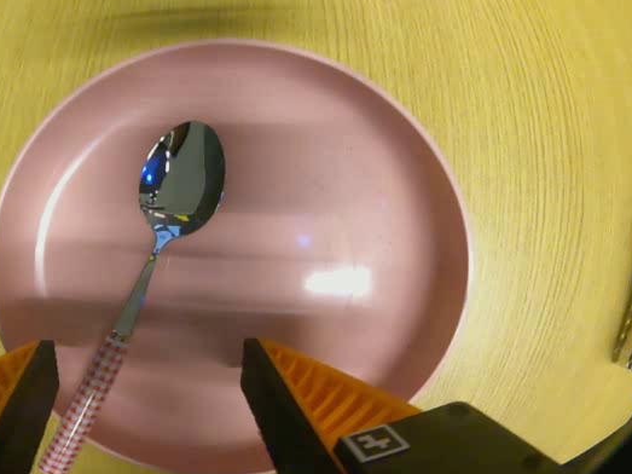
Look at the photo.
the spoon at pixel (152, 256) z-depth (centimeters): 16
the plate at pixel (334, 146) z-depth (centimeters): 17
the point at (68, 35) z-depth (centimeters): 16
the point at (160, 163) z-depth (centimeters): 16
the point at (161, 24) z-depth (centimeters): 17
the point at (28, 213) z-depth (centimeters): 14
